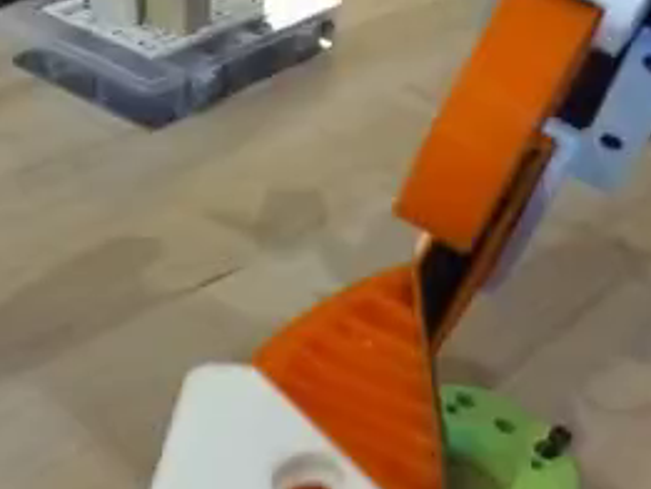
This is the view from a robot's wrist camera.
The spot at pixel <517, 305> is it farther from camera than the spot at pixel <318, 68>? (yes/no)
No

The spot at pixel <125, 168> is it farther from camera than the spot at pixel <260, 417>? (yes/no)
Yes

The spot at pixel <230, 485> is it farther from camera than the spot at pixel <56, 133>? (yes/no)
No

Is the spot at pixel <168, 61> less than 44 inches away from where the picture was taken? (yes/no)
Yes

